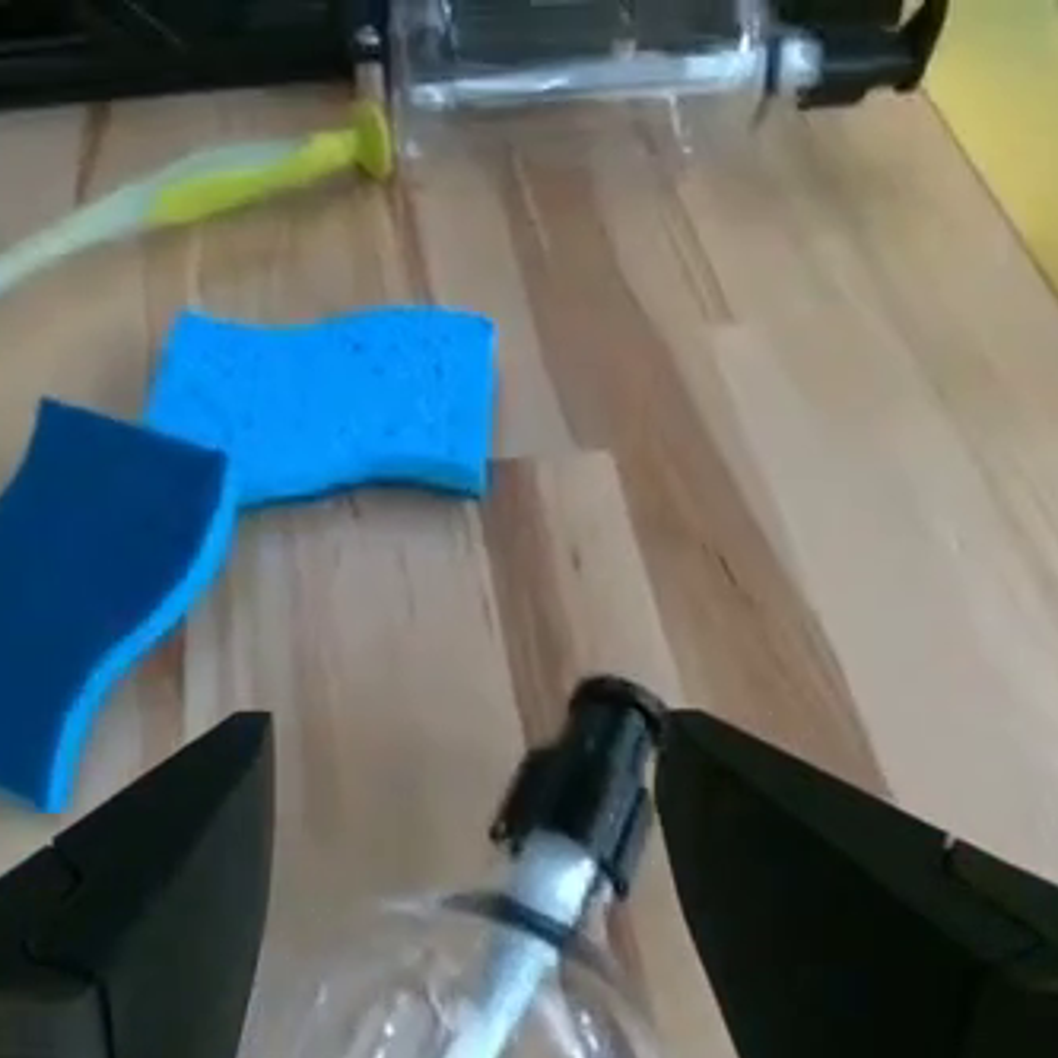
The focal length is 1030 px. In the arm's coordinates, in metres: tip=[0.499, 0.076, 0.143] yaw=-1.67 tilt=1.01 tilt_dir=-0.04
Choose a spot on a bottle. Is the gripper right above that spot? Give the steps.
Bottle: at (462, 1034)
Where the gripper would land: (489, 1004)
Error right in the picture ~ -0.006 m
Error up in the picture ~ -0.005 m
Picture right, in the arm's axes = (cos(yaw), sin(yaw)) = (cos(-1.67), sin(-1.67)) = (-0.099, -0.995)
Picture up, in the arm's axes = (-sin(yaw), cos(yaw)) = (0.995, -0.099)
Move = error right * picture right + error up * picture up = -0.006 * (-0.099, -0.995) + (-0.005) * (0.995, -0.099) = (-0.004, 0.006) m
Target = tip + move = (0.499, 0.076) + (-0.004, 0.006) = (0.495, 0.082) m
Length of the move = sqrt((-0.004)**2 + 0.006**2) = 0.007 m
Lined up (within 0.02 m)? 0.007 < 0.02, so yes
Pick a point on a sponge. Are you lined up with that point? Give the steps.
Sponge: at (7, 633)
Where the gripper would land: (489, 1004)
Error right in the picture ~ -0.121 m
Error up in the picture ~ 0.097 m
Picture right, in the arm's axes = (cos(yaw), sin(yaw)) = (cos(-1.67), sin(-1.67)) = (-0.099, -0.995)
Picture up, in the arm's axes = (-sin(yaw), cos(yaw)) = (0.995, -0.099)
Move = error right * picture right + error up * picture up = -0.121 * (-0.099, -0.995) + 0.097 * (0.995, -0.099) = (0.108, 0.111) m
Target = tip + move = (0.499, 0.076) + (0.108, 0.111) = (0.607, 0.187) m
Length of the move = sqrt(0.108**2 + 0.111**2) = 0.155 m
Lined up (within 0.02 m)? 0.155 >= 0.02, so no
